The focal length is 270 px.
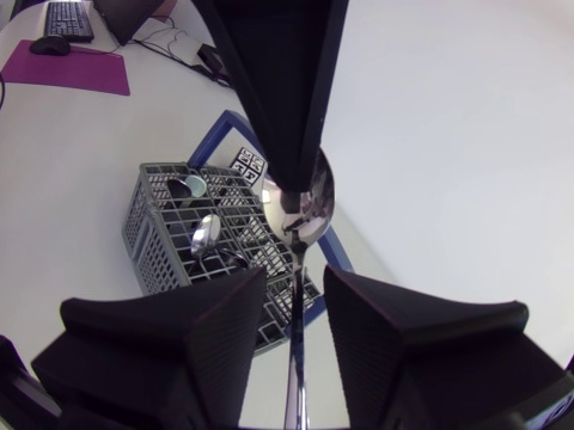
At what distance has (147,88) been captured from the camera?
1.898ft

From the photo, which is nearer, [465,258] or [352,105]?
[465,258]

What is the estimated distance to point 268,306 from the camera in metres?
0.24

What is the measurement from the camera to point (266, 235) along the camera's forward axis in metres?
0.32

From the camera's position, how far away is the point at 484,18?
46.9 cm

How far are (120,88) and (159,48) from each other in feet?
1.46

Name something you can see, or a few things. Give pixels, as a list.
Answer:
- spoon (301, 209)

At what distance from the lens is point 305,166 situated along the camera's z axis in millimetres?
106

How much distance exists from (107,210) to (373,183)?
671 mm

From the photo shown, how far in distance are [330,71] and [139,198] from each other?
259mm

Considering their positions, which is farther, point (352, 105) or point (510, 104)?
point (352, 105)

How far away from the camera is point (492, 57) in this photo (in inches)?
19.30

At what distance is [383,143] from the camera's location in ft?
2.39

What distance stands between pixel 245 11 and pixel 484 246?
2.437 ft

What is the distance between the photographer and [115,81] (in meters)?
0.50

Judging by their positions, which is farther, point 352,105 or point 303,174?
point 352,105

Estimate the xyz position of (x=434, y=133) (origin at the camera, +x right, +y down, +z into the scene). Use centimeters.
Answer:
(39.8, -21.8, 63.4)

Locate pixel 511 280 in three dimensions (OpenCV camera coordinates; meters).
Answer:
(0.585, 0.182, 0.521)
